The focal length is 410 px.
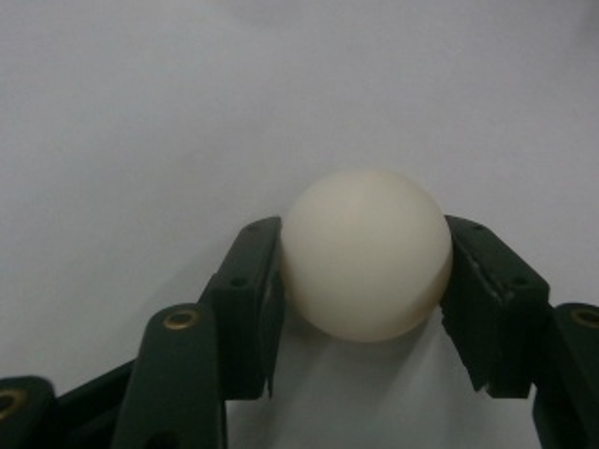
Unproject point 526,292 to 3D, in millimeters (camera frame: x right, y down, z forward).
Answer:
(36, 11, 61)

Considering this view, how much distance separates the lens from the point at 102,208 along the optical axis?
0.389 feet

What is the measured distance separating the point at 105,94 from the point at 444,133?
120 mm

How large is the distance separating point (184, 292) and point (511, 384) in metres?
0.078

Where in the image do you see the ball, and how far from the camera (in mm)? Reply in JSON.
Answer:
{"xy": [365, 251], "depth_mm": 66}

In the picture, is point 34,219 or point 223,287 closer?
point 223,287

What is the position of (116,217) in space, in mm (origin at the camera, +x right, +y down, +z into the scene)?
(-52, -2, 117)

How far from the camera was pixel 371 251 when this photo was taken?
6.6 cm

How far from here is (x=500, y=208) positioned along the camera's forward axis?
129mm

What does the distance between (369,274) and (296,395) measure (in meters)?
0.046

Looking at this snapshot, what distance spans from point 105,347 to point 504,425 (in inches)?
3.87

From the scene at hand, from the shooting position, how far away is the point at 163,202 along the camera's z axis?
0.121 meters

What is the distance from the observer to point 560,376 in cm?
5.9

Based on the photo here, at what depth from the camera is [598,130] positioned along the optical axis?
152mm

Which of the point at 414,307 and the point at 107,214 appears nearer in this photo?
the point at 414,307

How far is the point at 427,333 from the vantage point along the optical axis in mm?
106

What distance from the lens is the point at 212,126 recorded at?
13.8 cm

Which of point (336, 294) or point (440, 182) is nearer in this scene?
point (336, 294)
